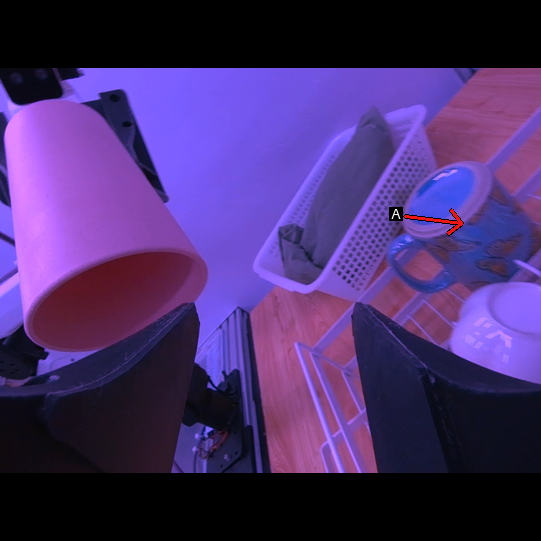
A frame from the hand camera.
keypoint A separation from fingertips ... 217 millimetres.
